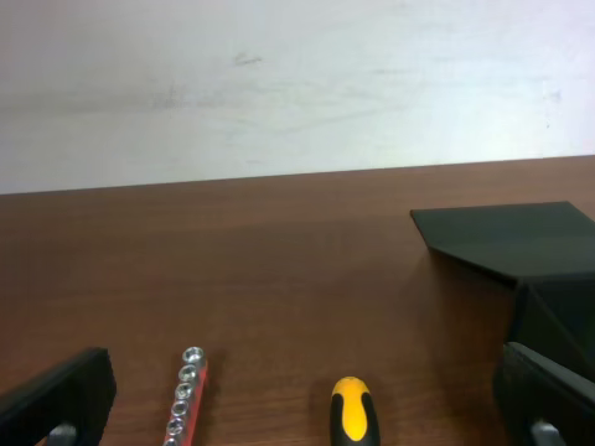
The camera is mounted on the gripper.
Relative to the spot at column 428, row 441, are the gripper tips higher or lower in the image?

Higher

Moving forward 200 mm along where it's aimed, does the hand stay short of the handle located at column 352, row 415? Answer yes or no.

No

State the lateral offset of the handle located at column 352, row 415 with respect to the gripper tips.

0.028 m right

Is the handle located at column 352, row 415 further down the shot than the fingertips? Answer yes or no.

Yes

